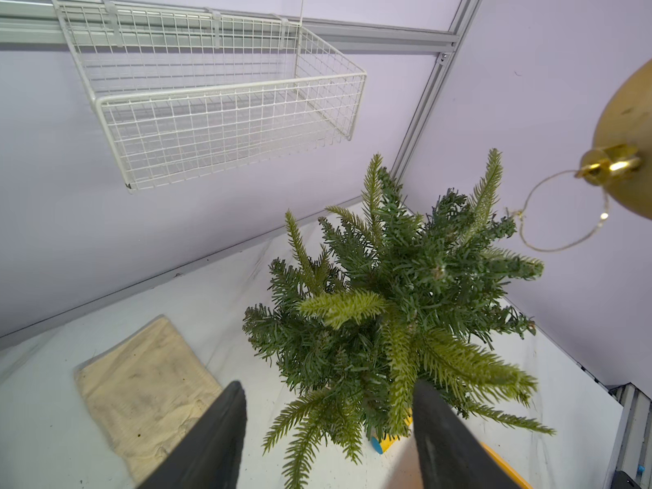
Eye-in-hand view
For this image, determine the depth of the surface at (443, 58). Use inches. about 25.3 inches
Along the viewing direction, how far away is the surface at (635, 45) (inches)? about 17.0 inches
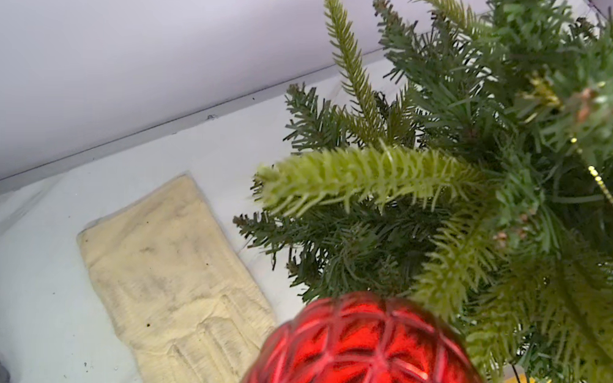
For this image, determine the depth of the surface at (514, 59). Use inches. about 4.8 inches
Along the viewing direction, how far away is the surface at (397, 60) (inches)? about 7.2 inches
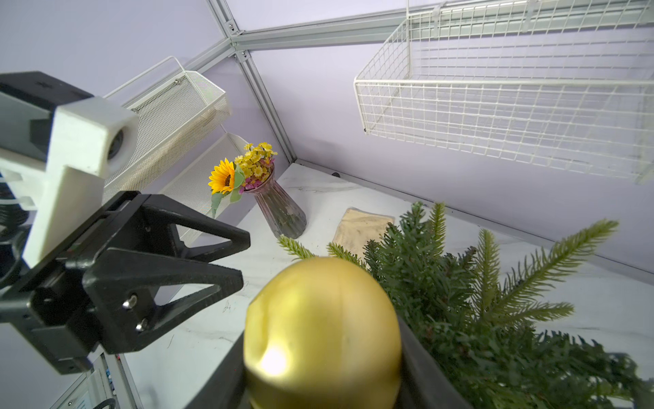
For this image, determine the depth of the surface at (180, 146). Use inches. about 18.6 inches
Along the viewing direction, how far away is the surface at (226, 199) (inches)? about 21.8 inches
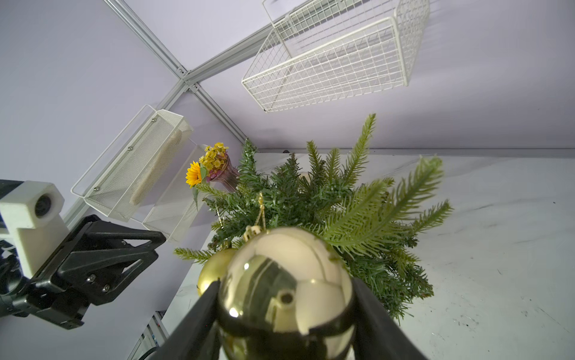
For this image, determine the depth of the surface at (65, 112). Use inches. about 21.8 inches
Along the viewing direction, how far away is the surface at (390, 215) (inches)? about 5.3 inches
